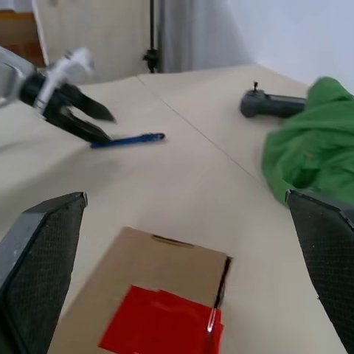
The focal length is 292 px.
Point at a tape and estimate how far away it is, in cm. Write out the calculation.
Location: (160, 324)
Opposite edges: (113, 317), (220, 334)
Apparent size = sqrt((220 - 113)^2 + (334 - 317)^2) = 108 px
True size: about 6.9 cm
Distance from the camera = focal length * true size / apparent size = 292 * 6.9 / 108 = 18.7 cm
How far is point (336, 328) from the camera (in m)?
0.074
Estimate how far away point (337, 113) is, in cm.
36.0
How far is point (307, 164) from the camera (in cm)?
36.9
